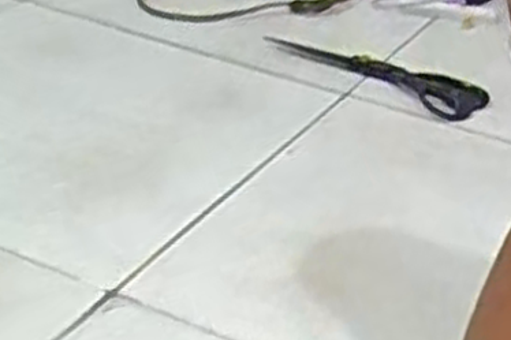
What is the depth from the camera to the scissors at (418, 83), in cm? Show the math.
Edge pixels: (265, 37), (481, 109)
Actual size across the line of sight ≈ 23.3 cm
Size in the image = √((481 − 265)² + (109 − 37)²) = 228 px
Focal length ≈ 1030 px
Depth = focal length × actual size / size in the image = 1030 × 23.3 / 228 = 105.3 cm
